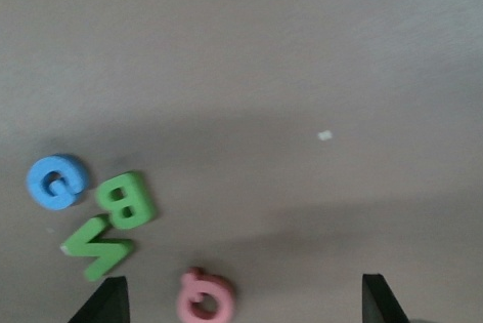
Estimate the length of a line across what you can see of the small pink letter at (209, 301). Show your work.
True span ~ 3.3 cm
Edges: (179, 296), (234, 306)
Span in the image = sqrt((234 - 179)**2 + (306 - 296)**2) = 56 px
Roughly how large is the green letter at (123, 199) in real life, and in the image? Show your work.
True span ~ 3.0 cm
Edges: (113, 177), (135, 226)
Span in the image = sqrt((135 - 113)**2 + (226 - 177)**2) = 54 px
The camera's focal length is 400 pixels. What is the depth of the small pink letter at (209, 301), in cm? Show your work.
Depth = focal length * true span / span in the image = 400 * 3.3 / 56 = 23.6 cm
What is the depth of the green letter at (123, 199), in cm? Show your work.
Depth = focal length * true span / span in the image = 400 * 3.0 / 54 = 22.2 cm
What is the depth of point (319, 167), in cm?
22.3
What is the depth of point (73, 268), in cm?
24.1
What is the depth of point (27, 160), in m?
0.234
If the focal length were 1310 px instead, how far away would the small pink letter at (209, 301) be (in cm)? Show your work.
Depth = focal length * true span / span in the image = 1310 * 3.3 / 56 = 77.2 cm
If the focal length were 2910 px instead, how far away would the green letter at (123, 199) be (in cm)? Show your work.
Depth = focal length * true span / span in the image = 2910 * 3.0 / 54 = 161.7 cm
